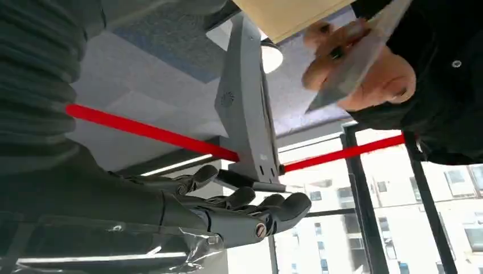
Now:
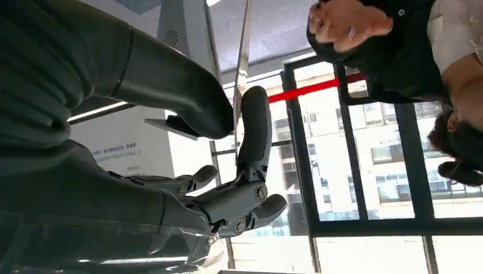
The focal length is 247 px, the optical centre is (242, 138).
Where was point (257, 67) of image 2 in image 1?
[315, 130]
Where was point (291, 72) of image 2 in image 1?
[352, 135]
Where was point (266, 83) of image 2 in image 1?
[325, 146]
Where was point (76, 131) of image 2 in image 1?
hidden
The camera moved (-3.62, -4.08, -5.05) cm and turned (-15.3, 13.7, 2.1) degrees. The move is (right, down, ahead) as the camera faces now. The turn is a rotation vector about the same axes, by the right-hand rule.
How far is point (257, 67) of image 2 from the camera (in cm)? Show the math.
Same point in image 1: (315, 130)
Lens distortion: small
Corrected for the turn = (315, 130) rotated by (15.3, -13.7, -2.1) degrees = (254, 62)
Parallax in y = 62 - 67 = -5 px, too small to triangulate
Depth: about 337.9 cm
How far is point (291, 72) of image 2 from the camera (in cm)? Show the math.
Same point in image 1: (352, 135)
Lens distortion: small
Corrected for the turn = (352, 135) rotated by (15.3, -13.7, -2.1) degrees = (288, 67)
Parallax in y = 67 - 72 = -5 px, too small to triangulate
Depth: about 334.9 cm
